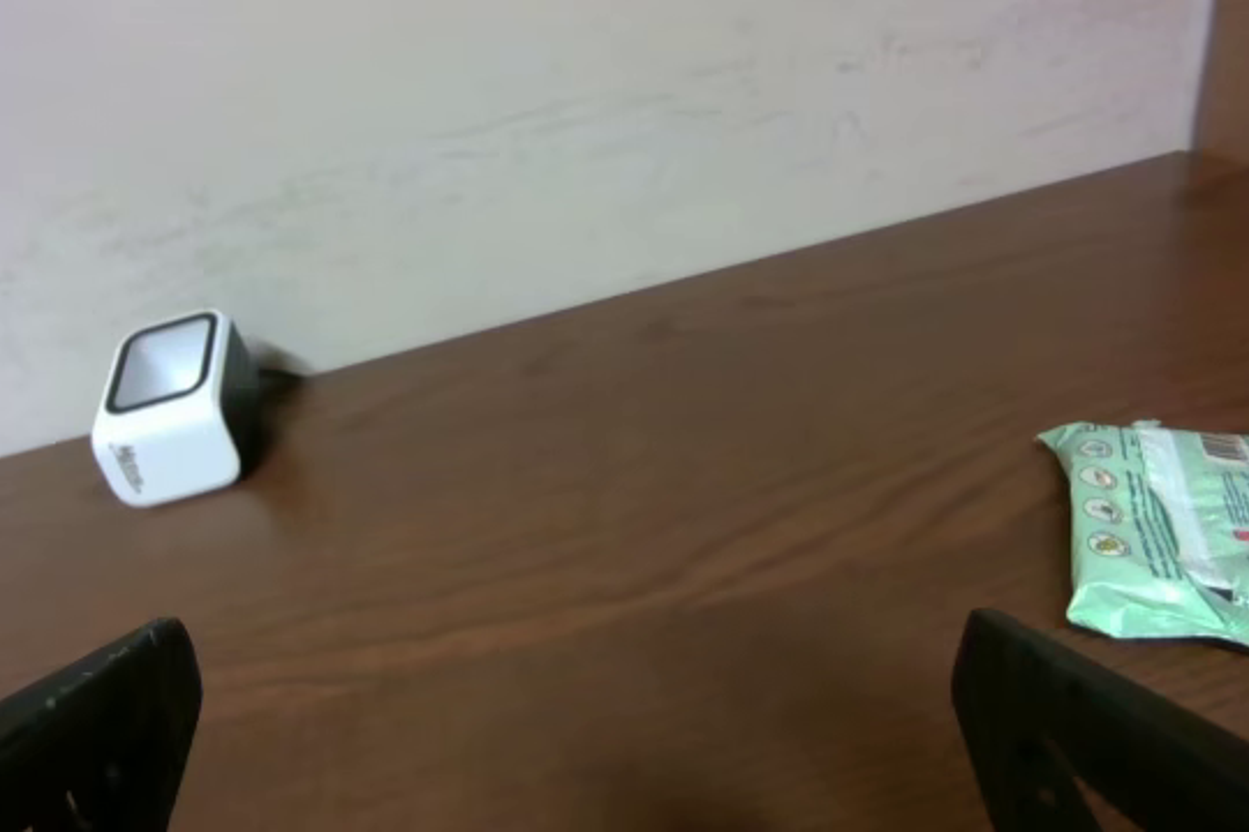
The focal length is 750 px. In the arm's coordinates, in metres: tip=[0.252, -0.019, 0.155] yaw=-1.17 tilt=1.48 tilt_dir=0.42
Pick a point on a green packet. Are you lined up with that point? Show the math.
Green packet: pixel (1192, 511)
Going straight down, the gripper lands: below the picture
Gap right in the picture: about 0.199 m
Gap up in the picture: about 0.155 m
Picture right, in the arm's axes = (cos(yaw), sin(yaw)) = (cos(-1.17), sin(-1.17)) = (0.390, -0.921)
Picture up, in the arm's axes = (-sin(yaw), cos(yaw)) = (0.921, 0.390)
Move = gap right * picture right + gap up * picture up = 0.199 * (0.390, -0.921) + 0.155 * (0.921, 0.390) = (0.220, -0.123) m
Target = tip + move = (0.252, -0.019) + (0.220, -0.123) = (0.472, -0.142) m
Length of the move = sqrt(0.220^2 + (-0.123)^2) = 0.252 m
Lined up (within 0.02 m)? 0.252 >= 0.02, so no
